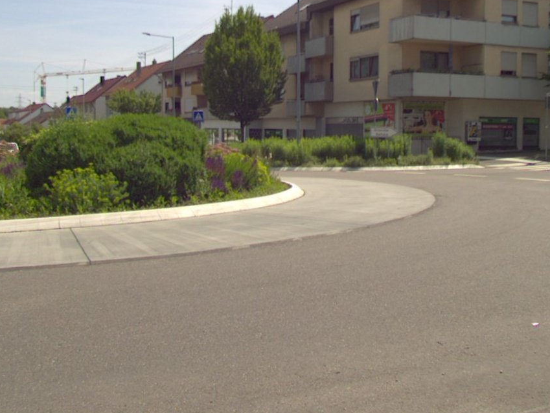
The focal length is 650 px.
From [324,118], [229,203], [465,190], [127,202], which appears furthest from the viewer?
[324,118]

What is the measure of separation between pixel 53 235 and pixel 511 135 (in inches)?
1308

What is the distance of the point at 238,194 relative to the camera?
1311 cm

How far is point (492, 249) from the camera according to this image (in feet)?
26.3

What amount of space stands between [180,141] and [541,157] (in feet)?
77.9

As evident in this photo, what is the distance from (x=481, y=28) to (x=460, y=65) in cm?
251

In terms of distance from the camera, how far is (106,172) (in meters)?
11.8

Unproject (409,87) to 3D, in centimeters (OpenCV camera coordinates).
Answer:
(677, -584, 3252)

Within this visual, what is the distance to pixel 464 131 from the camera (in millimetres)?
35999

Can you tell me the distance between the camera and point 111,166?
1190 centimetres

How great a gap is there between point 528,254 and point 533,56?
31572mm

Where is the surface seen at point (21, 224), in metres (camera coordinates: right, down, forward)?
(-4.02, 0.27, 10.11)

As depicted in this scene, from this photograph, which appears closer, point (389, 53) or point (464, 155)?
point (464, 155)

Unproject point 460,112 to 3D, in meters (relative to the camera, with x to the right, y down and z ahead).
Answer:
(10.25, -5.12, 36.15)

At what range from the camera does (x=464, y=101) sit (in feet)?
118

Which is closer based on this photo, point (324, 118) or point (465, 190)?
point (465, 190)

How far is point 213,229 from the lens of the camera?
9.89m

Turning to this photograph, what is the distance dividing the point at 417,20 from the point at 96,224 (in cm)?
2551

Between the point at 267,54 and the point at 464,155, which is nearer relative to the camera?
the point at 464,155

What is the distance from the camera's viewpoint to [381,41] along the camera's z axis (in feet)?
116

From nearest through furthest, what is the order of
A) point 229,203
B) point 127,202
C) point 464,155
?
point 127,202, point 229,203, point 464,155

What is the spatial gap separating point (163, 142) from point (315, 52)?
29345mm

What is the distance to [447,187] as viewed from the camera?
17.9 meters
